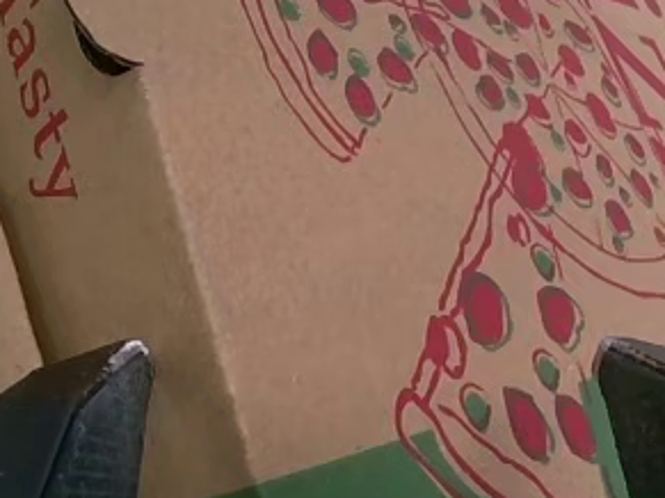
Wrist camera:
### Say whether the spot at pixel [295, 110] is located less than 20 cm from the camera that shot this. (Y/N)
Y

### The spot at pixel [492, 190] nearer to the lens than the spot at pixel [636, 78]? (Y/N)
Y

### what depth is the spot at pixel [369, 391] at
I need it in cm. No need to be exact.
11 cm

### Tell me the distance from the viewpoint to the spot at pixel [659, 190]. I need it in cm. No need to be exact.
20 cm

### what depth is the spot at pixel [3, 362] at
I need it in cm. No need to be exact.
12 cm

